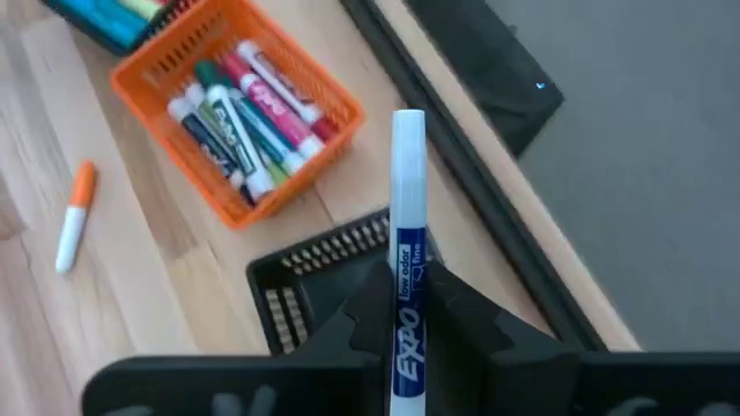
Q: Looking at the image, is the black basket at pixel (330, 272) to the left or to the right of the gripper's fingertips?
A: left
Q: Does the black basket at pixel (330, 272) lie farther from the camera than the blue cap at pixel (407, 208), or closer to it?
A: farther
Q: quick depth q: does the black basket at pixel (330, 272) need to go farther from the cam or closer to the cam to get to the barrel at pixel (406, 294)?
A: closer
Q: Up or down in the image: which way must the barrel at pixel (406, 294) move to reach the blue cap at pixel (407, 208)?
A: up
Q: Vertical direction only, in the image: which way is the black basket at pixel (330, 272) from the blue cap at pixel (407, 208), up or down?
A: down
